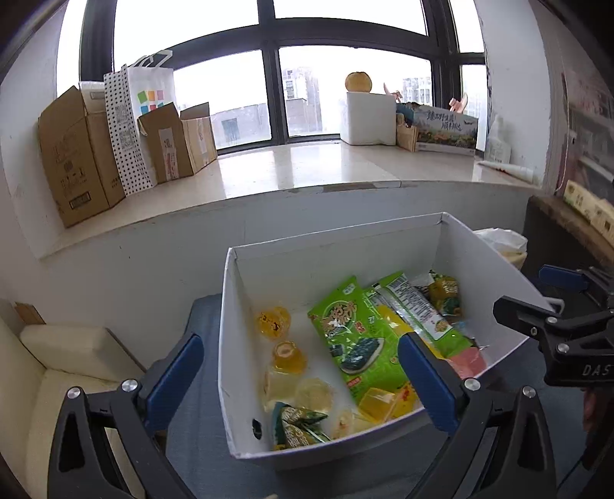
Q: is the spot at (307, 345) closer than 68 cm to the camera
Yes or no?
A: Yes
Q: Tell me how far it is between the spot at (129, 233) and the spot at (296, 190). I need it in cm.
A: Approximately 31.5 cm
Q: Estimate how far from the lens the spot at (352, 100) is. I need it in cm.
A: Approximately 57.2 cm
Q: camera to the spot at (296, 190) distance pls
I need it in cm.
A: Approximately 35.9 cm
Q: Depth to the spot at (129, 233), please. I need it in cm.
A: Approximately 34.7 cm
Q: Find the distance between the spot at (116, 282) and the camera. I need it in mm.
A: Approximately 399 mm
